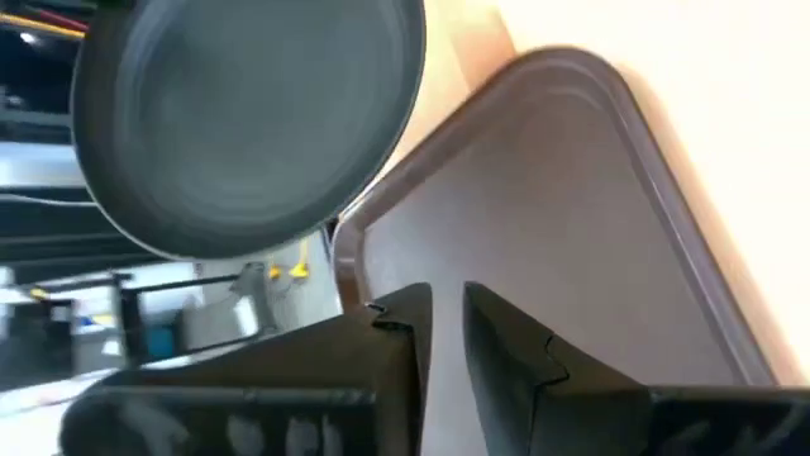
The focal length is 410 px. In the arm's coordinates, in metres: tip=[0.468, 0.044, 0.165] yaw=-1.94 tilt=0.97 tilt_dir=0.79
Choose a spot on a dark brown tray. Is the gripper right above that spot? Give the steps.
Dark brown tray: at (556, 228)
Going straight down, the gripper lands at: (686, 267)
Gap right in the picture ≈ -0.075 m
Gap up in the picture ≈ 0.019 m
Picture right, in the arm's axes = (cos(yaw), sin(yaw)) = (cos(-1.94), sin(-1.94)) = (-0.361, -0.933)
Picture up, in the arm's axes = (-sin(yaw), cos(yaw)) = (0.933, -0.361)
Move = gap right * picture right + gap up * picture up = -0.075 * (-0.361, -0.933) + 0.019 * (0.933, -0.361) = (0.045, 0.063) m
Goal = tip + move = (0.468, 0.044) + (0.045, 0.063) = (0.513, 0.107) m
Length of the move = sqrt(0.045^2 + 0.063^2) = 0.077 m
Lined up (within 0.02 m)? 0.077 >= 0.02, so no
